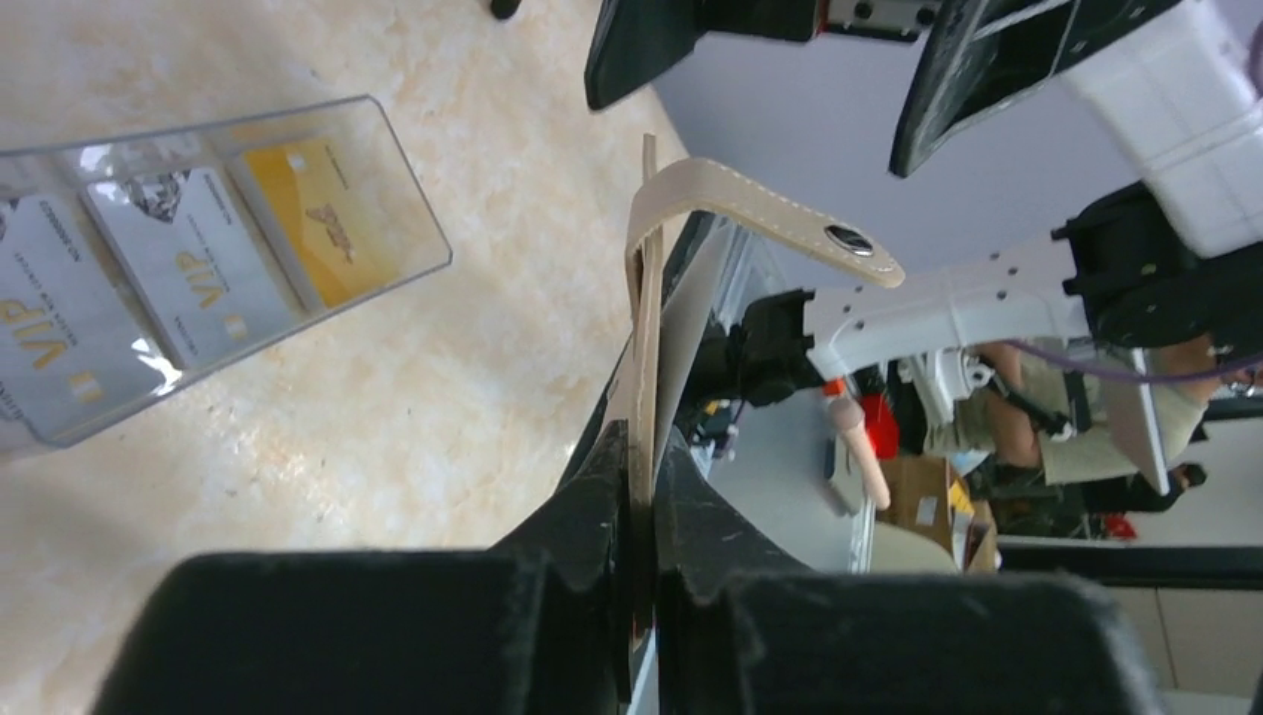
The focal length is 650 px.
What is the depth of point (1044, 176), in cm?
70.3
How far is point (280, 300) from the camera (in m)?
0.326
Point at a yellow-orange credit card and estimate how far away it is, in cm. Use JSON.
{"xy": [340, 267], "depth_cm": 34.7}
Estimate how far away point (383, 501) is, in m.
0.364
